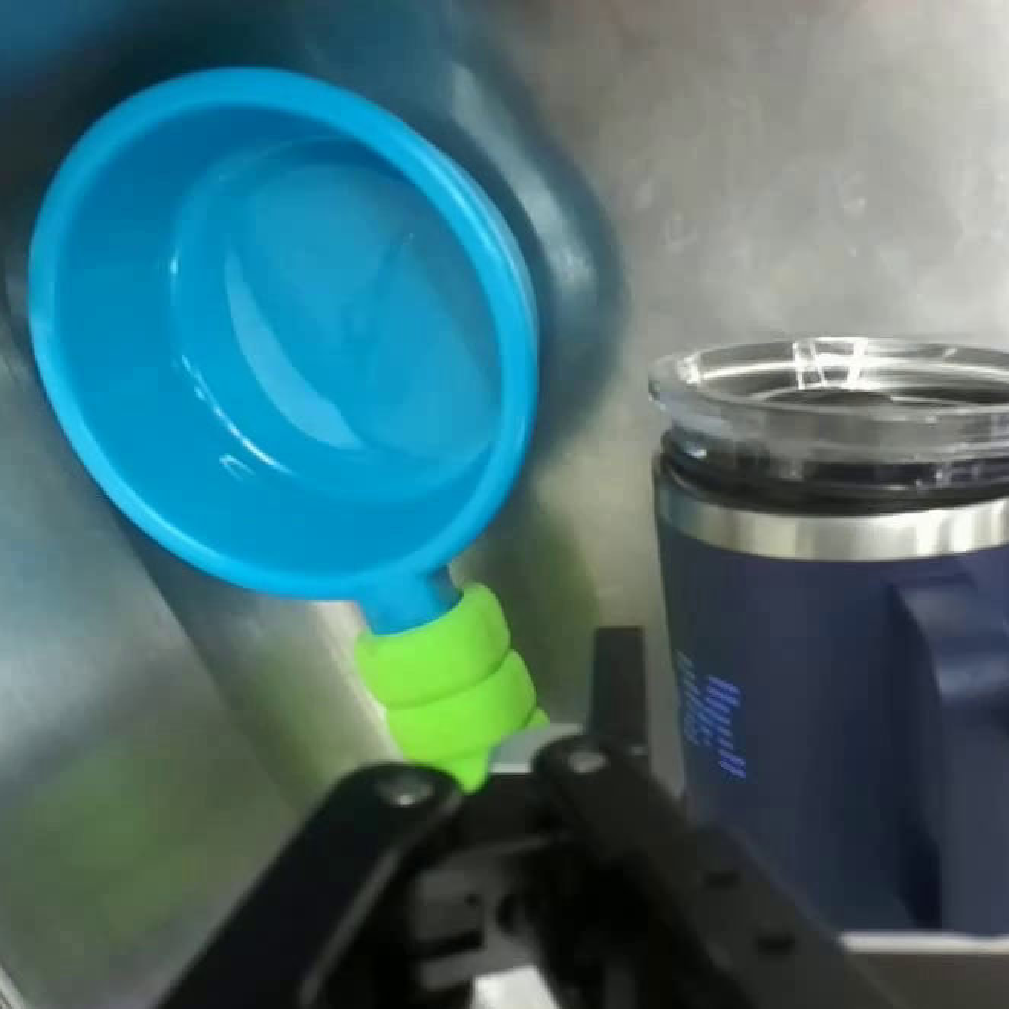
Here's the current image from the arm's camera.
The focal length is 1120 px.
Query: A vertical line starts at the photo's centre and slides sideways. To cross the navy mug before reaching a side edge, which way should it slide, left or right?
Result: right
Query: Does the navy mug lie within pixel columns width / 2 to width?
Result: yes
